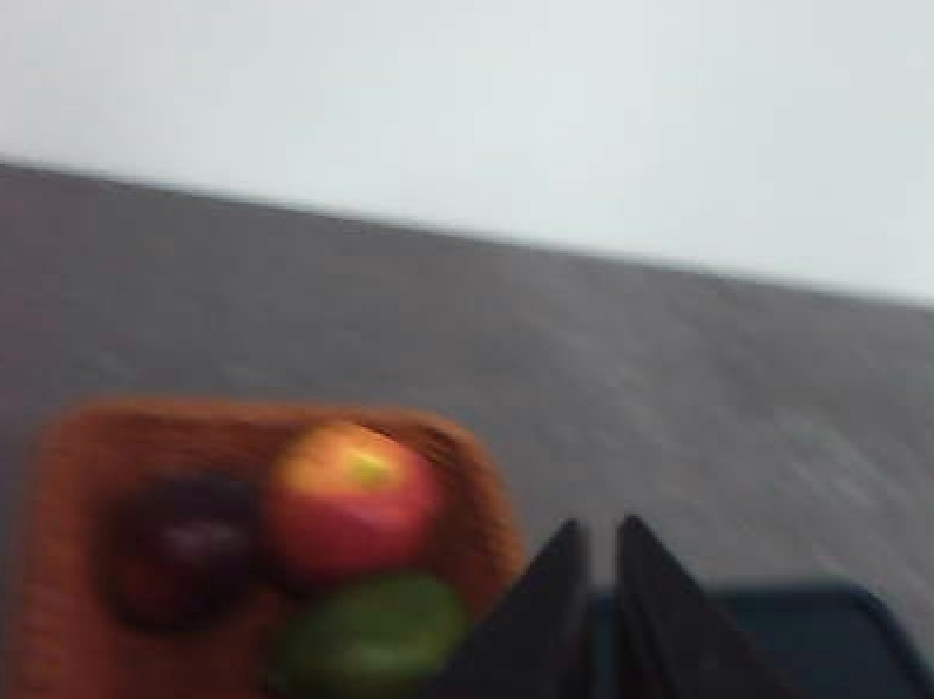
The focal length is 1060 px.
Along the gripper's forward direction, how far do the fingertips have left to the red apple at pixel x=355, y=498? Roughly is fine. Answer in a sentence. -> The fingertips would draw level with the red apple at pixel x=355, y=498 after a forward move of 28 cm.
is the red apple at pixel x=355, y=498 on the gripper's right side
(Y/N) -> N
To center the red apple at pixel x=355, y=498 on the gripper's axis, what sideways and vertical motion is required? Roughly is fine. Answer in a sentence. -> The in-plane displacement from the gripper axis to the red apple at pixel x=355, y=498 amounts to 10 cm left and 16 cm down.
